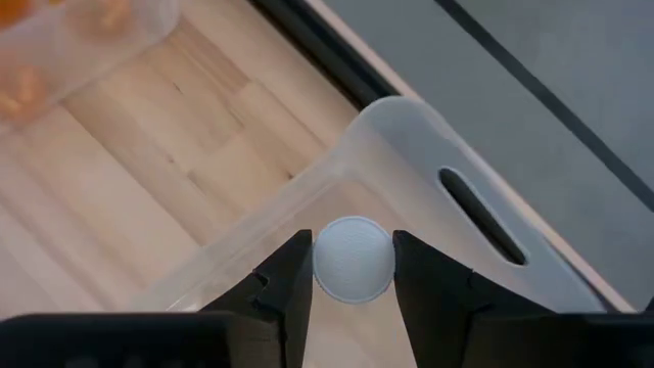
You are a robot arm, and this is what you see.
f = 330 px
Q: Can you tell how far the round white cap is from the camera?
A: 9.8 cm or so.
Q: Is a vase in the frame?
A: no
